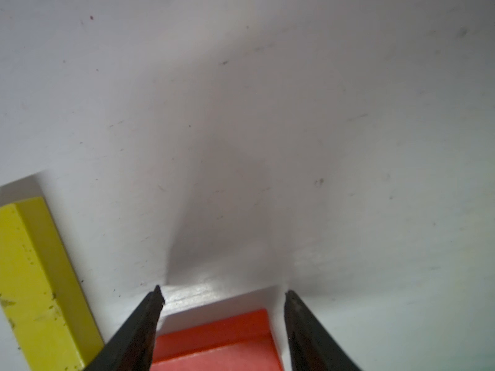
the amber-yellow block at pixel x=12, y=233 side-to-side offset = 88 mm to the left
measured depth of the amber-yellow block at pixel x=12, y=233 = 89 mm
